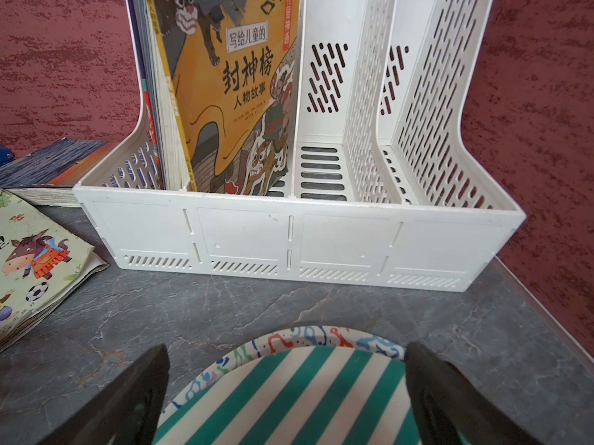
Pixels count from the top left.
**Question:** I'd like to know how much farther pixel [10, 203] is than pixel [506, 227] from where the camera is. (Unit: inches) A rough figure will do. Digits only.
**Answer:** 3

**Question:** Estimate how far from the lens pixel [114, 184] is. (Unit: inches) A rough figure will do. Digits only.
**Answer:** 9

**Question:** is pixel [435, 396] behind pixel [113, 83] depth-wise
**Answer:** No.

